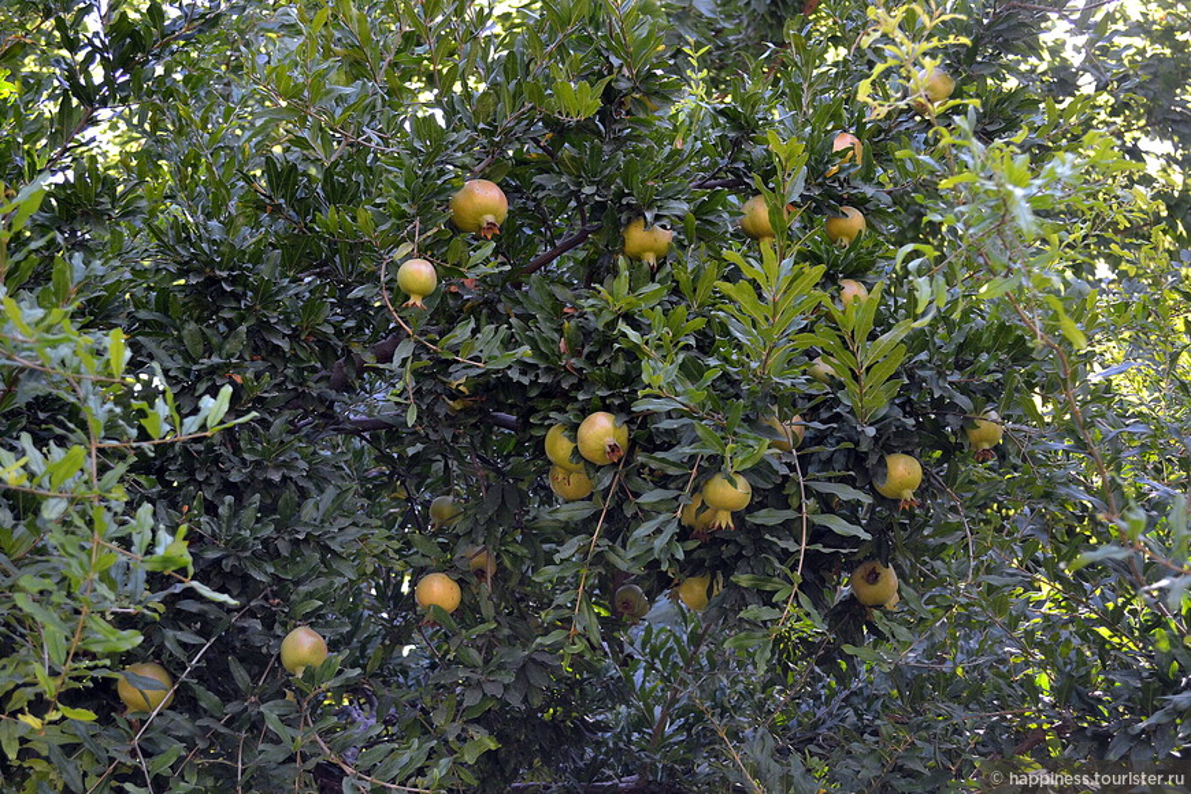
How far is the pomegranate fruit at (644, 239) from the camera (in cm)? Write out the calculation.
Edges: (623, 231), (668, 251)
Real size ≈ 10.9 cm
Apparent size = √((668 − 623)² + (251 − 231)²) = 49 px
Focal length ≈ 1000 px
Depth = focal length × real size ÷ apparent size = 1000 × 10.9 ÷ 49 = 222.4 cm
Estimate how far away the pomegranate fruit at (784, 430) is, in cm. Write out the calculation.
Edges: (766, 423), (802, 424)
Real size ≈ 7.4 cm
Apparent size = √((802 − 766)² + (424 − 423)²) = 36 px
Depth = focal length × real size ÷ apparent size = 1000 × 7.4 ÷ 36 = 205.6 cm
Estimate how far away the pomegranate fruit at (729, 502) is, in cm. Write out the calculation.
Edges: (722, 474), (722, 529)
Real size ≈ 10.5 cm
Apparent size = 529 − 474 = 55 px
Depth = focal length × real size ÷ apparent size = 1000 × 10.5 ÷ 55 = 190.9 cm
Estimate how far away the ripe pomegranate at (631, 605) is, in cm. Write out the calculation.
Edges: (631, 584), (631, 621)
Real size ≈ 10.8 cm
Apparent size = 621 − 584 = 37 px
Depth = focal length × real size ÷ apparent size = 1000 × 10.8 ÷ 37 = 291.9 cm
